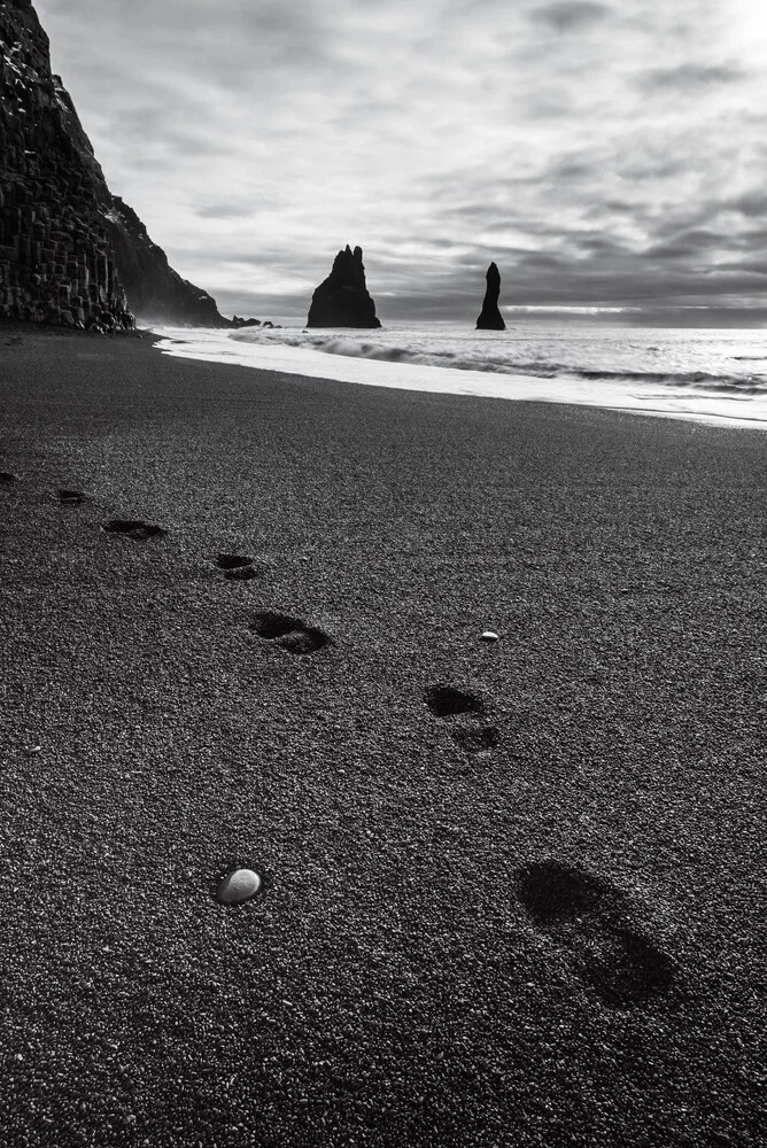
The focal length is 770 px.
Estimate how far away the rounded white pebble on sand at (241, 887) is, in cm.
118.7
